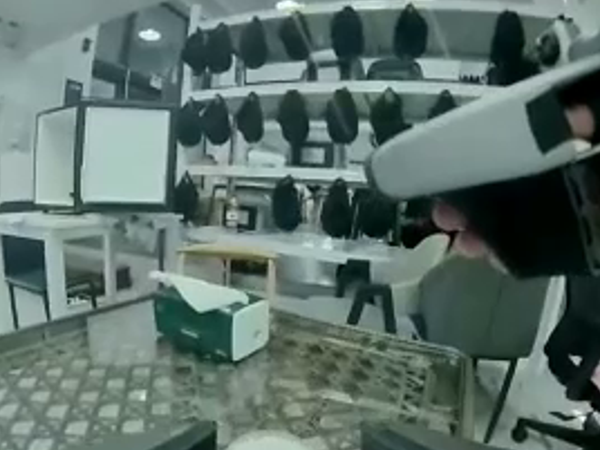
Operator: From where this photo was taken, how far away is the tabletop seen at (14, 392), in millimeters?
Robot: ~323 millimeters.
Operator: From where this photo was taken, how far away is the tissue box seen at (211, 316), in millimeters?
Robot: ~446 millimeters.
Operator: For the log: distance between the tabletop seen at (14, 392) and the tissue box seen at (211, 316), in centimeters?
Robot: ~26.7 centimeters.
